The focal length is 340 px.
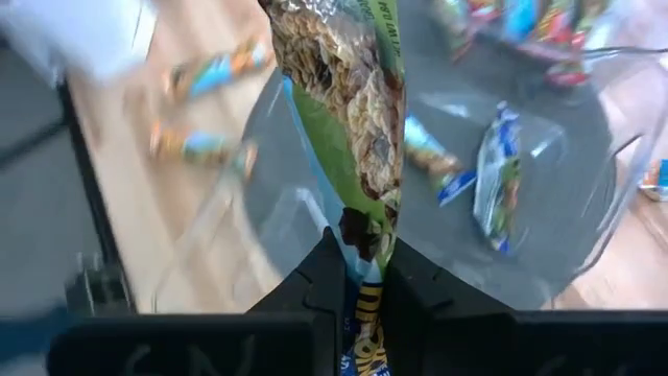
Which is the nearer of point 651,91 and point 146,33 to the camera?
point 651,91

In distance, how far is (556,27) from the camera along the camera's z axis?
0.317 meters

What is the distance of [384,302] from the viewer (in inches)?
3.38

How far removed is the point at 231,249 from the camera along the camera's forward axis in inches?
14.50

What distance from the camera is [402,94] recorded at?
0.278 feet

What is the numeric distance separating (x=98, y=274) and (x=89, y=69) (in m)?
0.256

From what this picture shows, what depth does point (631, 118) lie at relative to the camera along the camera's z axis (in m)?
0.324

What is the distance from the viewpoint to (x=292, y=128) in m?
0.385

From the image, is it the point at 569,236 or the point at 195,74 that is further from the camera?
the point at 195,74

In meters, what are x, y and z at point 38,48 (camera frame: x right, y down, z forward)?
(-0.377, -0.176, 0.433)

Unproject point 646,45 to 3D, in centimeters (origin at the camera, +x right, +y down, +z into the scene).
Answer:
(31.1, -13.9, 33.5)

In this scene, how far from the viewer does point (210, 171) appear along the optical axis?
392 millimetres

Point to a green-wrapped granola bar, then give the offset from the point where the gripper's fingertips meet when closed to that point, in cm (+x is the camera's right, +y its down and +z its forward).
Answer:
[350, 115], offset (-0.7, -3.5, -3.2)

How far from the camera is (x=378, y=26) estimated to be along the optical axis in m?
0.081

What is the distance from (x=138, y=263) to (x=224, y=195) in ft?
0.412

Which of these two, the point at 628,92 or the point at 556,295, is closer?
the point at 556,295

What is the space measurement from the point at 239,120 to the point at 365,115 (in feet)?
1.141

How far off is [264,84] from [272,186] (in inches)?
4.98
